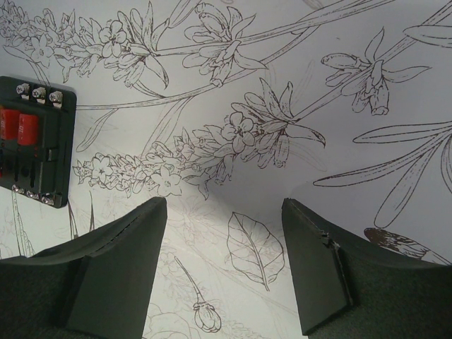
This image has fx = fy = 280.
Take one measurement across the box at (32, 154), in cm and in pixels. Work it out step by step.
Physical span ≈ 8.3 cm
Edge pixels: (29, 197), (38, 84)
Span in pixels = √((38 − 29)² + (197 − 84)²) = 113 px
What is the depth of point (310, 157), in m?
0.147
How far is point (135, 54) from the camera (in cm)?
17.1
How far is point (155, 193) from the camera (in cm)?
18.0
